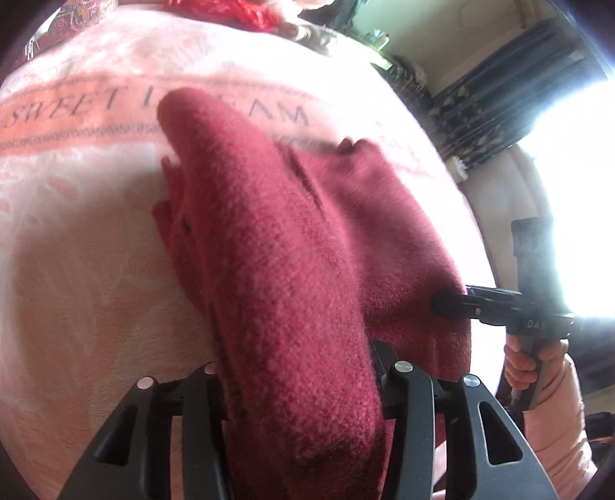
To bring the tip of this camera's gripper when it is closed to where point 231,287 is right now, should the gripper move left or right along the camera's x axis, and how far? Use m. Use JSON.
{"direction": "left", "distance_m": 0.022}

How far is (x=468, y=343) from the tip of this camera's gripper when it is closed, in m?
0.119

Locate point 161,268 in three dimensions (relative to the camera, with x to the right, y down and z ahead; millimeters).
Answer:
(-88, 4, 125)

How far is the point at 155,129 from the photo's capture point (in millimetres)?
148

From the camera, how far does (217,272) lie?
69 millimetres

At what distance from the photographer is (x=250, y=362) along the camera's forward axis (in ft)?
0.195

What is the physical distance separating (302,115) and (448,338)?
281 mm

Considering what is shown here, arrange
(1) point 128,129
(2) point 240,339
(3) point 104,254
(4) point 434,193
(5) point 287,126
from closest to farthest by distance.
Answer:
(2) point 240,339, (3) point 104,254, (1) point 128,129, (5) point 287,126, (4) point 434,193

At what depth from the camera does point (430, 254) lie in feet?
0.514

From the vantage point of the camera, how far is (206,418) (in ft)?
0.169

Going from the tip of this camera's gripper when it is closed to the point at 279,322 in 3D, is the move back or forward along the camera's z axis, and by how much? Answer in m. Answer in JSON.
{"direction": "back", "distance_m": 0.067}

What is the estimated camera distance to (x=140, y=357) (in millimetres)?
104

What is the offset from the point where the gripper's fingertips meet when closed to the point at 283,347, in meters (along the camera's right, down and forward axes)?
(-0.006, -0.012, -0.071)

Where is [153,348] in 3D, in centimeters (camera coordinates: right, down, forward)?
(-8.9, 5.1, 11.0)

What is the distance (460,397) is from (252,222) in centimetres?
9.1

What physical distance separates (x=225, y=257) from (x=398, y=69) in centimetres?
199.5

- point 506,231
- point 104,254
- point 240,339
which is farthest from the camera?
point 506,231

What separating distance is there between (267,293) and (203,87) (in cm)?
26.3

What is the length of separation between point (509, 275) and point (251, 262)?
85.10 inches

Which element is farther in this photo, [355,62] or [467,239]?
[355,62]

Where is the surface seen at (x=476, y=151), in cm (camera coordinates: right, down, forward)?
(146.1, -94.2, 147.7)

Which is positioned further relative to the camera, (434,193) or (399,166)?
(434,193)

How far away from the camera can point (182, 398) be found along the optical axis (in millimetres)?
63

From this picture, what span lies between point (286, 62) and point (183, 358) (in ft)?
1.456

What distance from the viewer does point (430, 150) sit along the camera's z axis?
1.677 feet

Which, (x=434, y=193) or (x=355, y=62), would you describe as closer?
(x=434, y=193)

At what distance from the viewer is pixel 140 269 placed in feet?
0.384
